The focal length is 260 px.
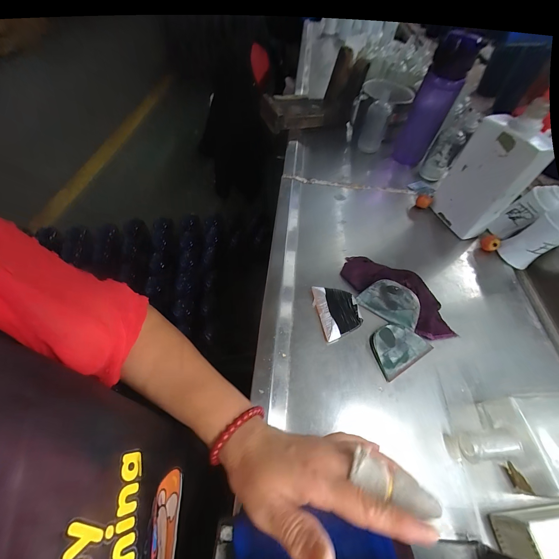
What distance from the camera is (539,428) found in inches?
10.74

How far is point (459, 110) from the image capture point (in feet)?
2.090

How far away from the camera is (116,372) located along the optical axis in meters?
0.264

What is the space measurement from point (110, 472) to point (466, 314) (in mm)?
460

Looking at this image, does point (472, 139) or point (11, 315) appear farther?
point (472, 139)

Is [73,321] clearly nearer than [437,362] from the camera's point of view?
Yes

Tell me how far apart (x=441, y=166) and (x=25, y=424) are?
2.520 ft

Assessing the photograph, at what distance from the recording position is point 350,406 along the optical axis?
1.021ft

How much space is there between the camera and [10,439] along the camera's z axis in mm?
137

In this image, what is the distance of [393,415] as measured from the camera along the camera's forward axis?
30.9 centimetres

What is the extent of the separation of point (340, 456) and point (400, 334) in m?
0.200

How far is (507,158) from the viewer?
0.397 metres

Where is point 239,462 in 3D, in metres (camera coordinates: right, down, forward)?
(-0.032, 0.147, 0.212)

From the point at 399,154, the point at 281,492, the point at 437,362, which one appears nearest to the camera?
the point at 281,492

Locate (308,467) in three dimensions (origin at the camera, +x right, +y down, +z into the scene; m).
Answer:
(0.021, 0.140, 0.196)

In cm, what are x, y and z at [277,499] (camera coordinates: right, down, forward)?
(-0.1, 15.6, 18.6)

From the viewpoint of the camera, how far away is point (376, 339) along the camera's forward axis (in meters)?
0.355

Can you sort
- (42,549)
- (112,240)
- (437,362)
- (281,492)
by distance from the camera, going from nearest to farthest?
(42,549), (281,492), (437,362), (112,240)

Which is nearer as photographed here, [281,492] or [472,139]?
[281,492]

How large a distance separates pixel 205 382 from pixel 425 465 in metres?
0.254

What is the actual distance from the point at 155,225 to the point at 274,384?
1.018 m

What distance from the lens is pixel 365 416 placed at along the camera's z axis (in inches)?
12.05

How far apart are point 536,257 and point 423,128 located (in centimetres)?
34.8
